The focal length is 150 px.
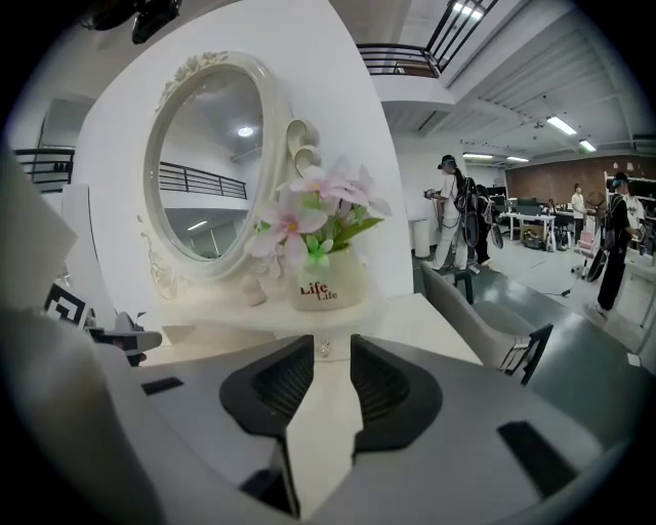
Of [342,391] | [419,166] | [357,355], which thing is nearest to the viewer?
[357,355]

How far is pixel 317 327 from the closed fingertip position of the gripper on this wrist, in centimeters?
8.7

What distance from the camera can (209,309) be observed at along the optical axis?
0.29 m

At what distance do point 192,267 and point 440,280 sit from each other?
0.65m

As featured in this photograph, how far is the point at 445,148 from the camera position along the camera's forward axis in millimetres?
2465

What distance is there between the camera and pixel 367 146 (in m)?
0.27

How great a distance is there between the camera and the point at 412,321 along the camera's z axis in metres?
0.27

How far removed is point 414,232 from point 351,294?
3.13m

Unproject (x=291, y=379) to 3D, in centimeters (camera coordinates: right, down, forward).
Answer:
(-2.4, 7.1, 7.8)

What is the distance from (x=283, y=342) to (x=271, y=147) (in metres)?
0.32

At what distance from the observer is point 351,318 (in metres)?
0.18

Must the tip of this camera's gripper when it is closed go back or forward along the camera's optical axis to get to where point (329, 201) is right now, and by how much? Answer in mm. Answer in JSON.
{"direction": "forward", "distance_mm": 30}

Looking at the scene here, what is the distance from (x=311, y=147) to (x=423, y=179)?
341.0 centimetres

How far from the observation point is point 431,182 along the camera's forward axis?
2679mm

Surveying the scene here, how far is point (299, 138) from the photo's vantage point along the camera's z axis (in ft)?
0.80

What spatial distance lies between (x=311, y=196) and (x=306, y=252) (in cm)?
5.1

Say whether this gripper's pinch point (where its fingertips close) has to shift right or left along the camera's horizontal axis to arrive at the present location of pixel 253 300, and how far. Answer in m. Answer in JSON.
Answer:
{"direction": "left", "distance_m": 0.137}

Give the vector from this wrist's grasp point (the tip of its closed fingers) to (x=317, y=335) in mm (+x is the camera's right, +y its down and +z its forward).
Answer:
(-13, 52, 99)

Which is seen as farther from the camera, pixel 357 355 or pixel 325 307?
pixel 325 307

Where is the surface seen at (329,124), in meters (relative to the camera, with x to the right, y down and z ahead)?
(-0.004, -0.278, 0.256)

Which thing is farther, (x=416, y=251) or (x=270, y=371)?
(x=416, y=251)

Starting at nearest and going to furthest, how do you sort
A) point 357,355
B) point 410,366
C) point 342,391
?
point 410,366 < point 357,355 < point 342,391

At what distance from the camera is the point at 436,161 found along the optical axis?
2.56 metres

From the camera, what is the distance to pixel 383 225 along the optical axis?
1.030ft

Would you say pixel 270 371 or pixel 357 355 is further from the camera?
pixel 357 355

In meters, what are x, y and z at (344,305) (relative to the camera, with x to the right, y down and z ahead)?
(0.018, 0.058, 0.201)

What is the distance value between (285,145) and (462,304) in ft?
1.70
